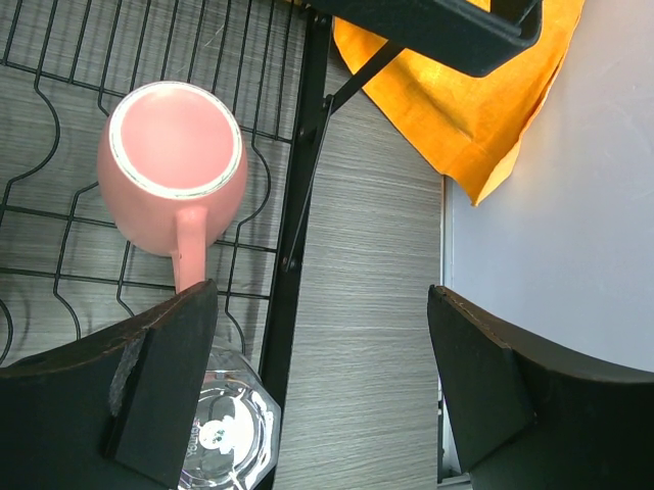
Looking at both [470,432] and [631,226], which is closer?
[470,432]

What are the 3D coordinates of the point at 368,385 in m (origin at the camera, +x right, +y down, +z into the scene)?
(0.035, 0.123, 0.349)

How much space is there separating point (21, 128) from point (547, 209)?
409 millimetres

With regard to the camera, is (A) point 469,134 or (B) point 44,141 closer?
(B) point 44,141

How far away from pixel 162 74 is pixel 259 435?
25.9cm

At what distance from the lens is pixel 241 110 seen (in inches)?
12.72

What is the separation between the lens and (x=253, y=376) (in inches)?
8.10

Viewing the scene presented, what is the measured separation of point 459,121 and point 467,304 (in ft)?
0.948

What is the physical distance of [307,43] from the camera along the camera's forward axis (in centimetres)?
34.9

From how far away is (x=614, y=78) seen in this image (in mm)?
312

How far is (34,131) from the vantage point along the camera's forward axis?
260 millimetres

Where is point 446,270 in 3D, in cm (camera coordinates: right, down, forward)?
(11.7, 2.5, 39.9)

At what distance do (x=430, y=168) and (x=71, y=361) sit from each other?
377 mm

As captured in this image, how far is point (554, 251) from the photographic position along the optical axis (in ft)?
1.136

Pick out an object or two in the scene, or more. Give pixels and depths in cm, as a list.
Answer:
- dish rack (298, 203): 28.2 cm

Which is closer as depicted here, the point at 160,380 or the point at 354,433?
the point at 160,380

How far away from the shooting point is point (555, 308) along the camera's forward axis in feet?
1.117

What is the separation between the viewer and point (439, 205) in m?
0.403
